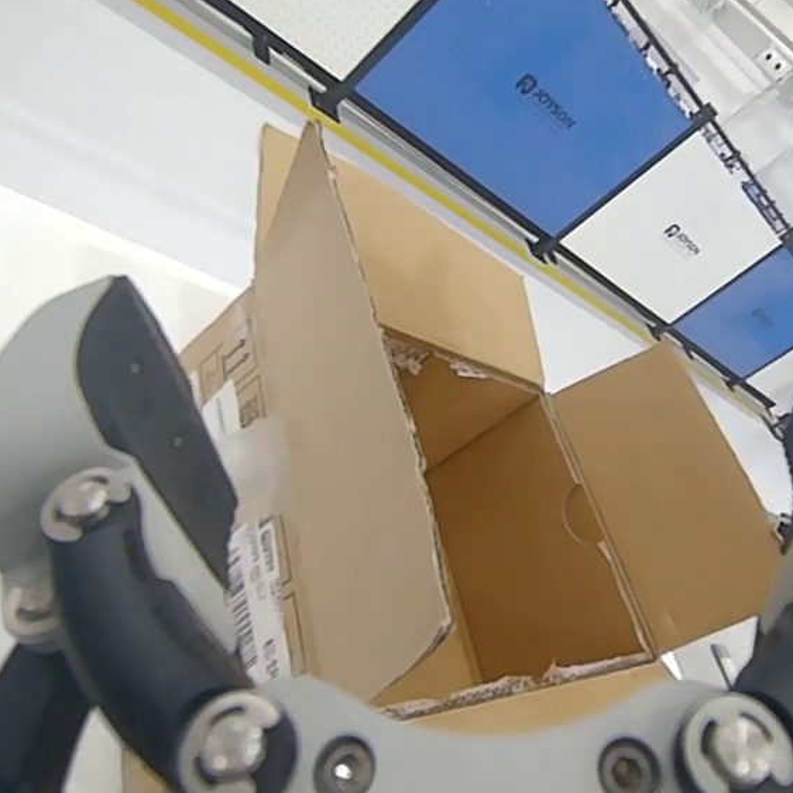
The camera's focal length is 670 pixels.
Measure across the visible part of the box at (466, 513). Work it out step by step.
True span ≈ 40.5 cm
Edges: (189, 343), (681, 646)
Apparent span = sqrt((681 - 189)^2 + (646 - 343)^2) = 578 px
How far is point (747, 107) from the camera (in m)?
7.717
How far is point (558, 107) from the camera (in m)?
3.071
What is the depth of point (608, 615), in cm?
51.0
